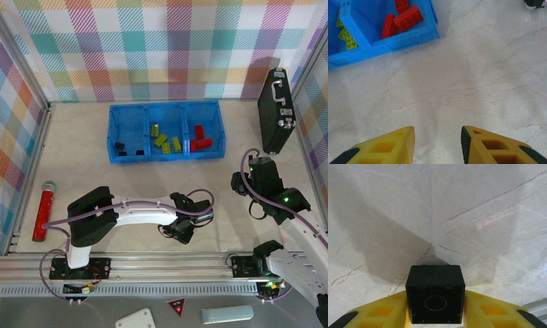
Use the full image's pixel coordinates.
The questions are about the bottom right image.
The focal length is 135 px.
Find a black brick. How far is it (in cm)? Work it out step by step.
Position in the image: (435, 297)
Edges: (406, 294), (463, 294)
Apparent size = 463 − 406 = 57 px
Physical size ≈ 3.3 cm
Depth = focal length × physical size / apparent size = 135 × 3.3 / 57 = 7.8 cm
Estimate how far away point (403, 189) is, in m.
0.073
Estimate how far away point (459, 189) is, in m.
0.073
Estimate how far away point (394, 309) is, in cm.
6.7
